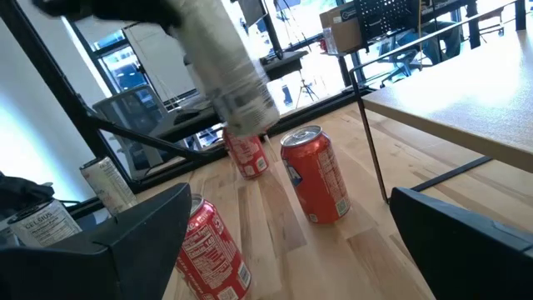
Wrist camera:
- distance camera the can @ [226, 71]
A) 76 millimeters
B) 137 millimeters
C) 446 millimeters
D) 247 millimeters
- D) 247 millimeters
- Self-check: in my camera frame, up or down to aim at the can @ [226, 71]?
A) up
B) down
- A) up
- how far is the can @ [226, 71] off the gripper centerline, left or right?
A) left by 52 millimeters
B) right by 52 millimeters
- A) left by 52 millimeters
